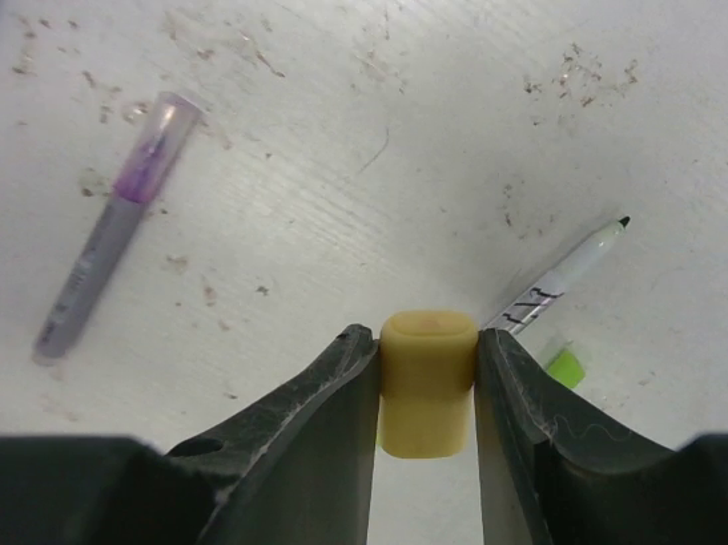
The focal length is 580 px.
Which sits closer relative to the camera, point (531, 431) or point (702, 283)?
point (531, 431)

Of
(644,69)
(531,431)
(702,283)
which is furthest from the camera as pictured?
(702,283)

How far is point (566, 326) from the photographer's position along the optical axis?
0.218m

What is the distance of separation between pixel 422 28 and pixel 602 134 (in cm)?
7.1

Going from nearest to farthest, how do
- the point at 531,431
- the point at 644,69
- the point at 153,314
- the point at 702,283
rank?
the point at 531,431 → the point at 644,69 → the point at 702,283 → the point at 153,314

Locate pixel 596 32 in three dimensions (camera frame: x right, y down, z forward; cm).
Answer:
(7.6, -7.9, 18.0)

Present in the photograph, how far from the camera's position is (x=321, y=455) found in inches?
2.68

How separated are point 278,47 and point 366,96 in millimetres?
33

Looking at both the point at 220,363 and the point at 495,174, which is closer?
the point at 495,174

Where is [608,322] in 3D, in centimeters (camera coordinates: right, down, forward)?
(9.5, 1.9, 21.5)

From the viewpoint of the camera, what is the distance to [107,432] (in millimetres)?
260

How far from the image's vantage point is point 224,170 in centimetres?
21.3

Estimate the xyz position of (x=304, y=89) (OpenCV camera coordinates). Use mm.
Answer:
(-20, -62, 199)

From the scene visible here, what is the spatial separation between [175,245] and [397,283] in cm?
8.4

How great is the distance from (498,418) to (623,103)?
0.144 meters

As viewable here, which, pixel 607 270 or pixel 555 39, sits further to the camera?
pixel 607 270

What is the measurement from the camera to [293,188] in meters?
0.212

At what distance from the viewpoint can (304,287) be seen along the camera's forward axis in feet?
0.739

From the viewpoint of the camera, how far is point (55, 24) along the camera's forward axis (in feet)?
0.662

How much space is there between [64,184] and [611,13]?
200mm

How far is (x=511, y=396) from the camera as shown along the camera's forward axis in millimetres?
91

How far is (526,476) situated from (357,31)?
0.164 meters

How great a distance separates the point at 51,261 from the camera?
0.767 ft
